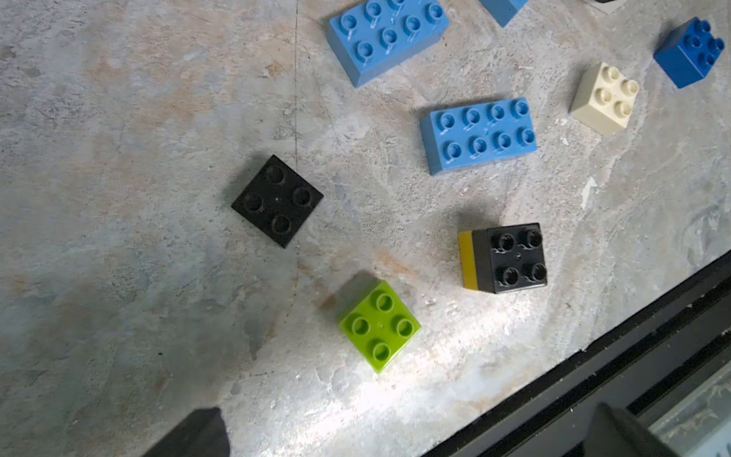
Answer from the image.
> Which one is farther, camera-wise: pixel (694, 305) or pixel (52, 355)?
Pixel (694, 305).
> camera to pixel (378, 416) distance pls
21 cm.
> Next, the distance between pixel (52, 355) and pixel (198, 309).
6 cm.
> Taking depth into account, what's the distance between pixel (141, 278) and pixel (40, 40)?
12 cm.
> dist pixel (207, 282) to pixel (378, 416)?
11 cm.
